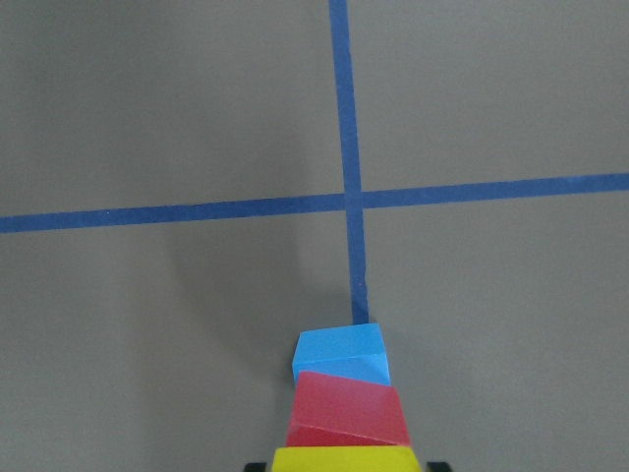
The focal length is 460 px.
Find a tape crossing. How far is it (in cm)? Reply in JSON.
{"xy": [350, 202], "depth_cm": 26.7}
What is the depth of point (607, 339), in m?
0.272
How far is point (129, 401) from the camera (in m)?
0.290
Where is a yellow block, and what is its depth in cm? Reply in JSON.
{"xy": [346, 458], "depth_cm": 15.7}
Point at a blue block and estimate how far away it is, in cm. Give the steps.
Position in the image: (341, 353)
Endpoints: (294, 354), (386, 354)
Size in the image = 386 - 294 = 92 px
Physical size ≈ 4.9 cm
Distance = focal length · physical size / size in the image = 460 · 4.9 / 92 = 24.5 cm
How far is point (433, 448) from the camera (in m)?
0.286
